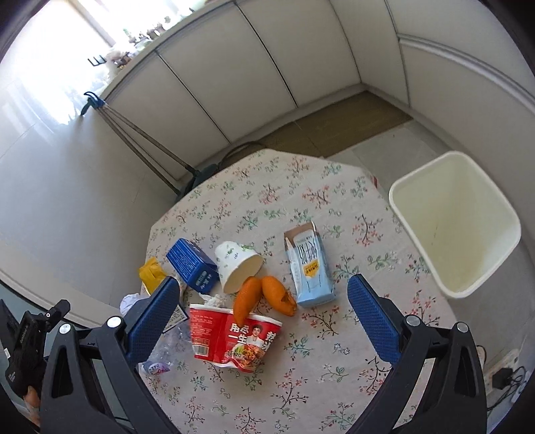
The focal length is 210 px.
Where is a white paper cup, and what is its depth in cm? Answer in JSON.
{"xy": [238, 262], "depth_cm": 32.3}
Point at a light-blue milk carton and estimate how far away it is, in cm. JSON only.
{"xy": [309, 268], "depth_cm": 27.8}
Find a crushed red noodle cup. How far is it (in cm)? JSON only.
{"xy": [220, 342], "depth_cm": 26.4}
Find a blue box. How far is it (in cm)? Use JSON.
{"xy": [197, 270], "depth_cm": 36.1}
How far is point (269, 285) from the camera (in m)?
0.29
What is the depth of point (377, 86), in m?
0.73
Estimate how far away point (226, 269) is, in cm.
33.0
